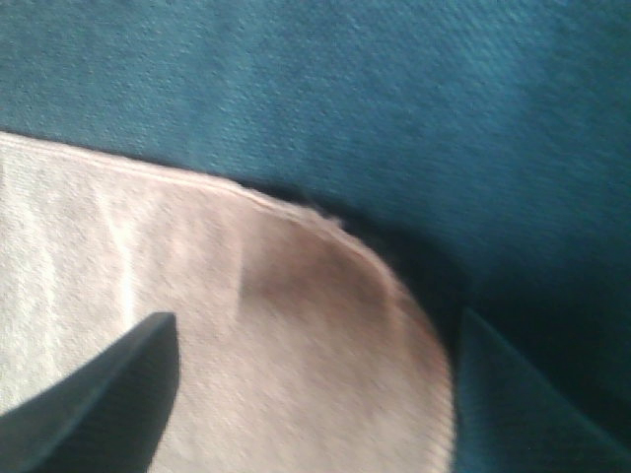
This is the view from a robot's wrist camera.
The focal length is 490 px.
> What is the distance between the camera and the spot at pixel <490, 180>?
approximately 11 cm
> Estimate how far from the lens the spot at pixel <494, 207> is.
approximately 11 cm
> is the camera less than 7.6 cm away from the spot at pixel <319, 235>
Yes or no?
no
> Quick one: depth of the spot at pixel <175, 136>?
approximately 14 cm
